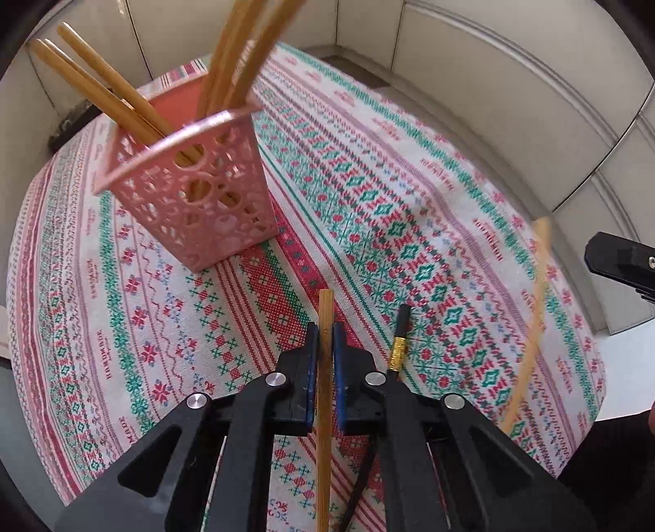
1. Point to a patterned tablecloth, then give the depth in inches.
(409, 184), 7.5 inches
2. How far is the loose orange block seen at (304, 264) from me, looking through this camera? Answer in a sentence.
This image doesn't seem to have a loose orange block in it.
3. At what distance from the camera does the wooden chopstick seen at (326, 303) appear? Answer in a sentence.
The estimated depth of the wooden chopstick seen at (326, 303) from the camera is 4.8 inches.
